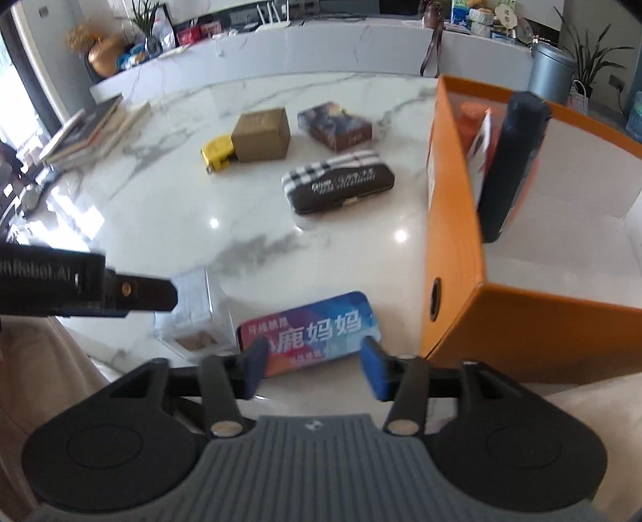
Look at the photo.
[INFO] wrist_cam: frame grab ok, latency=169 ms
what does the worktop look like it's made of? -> It looks like polished white marble or a marble-look stone with grey veins.
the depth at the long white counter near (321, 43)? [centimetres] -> 132.0 centimeters
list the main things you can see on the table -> A small brown box, something yellow beside it, a dark patterned box, a plaid-and-black case, a clear plastic container, a colourful item with Chinese text, an orange open box and a stack of books or papers.
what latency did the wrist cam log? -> It logged a latency of 169 ms.
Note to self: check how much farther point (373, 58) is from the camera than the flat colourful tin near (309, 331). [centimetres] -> 114.6 centimeters
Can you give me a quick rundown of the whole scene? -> A black two-jaw gripper is open over a glossy white marbled surface with a few small items scattered on it. An orange box with a pale interior stands open on the right, and a stack of books or papers sits on the left. Plants and assorted household things are in the background.
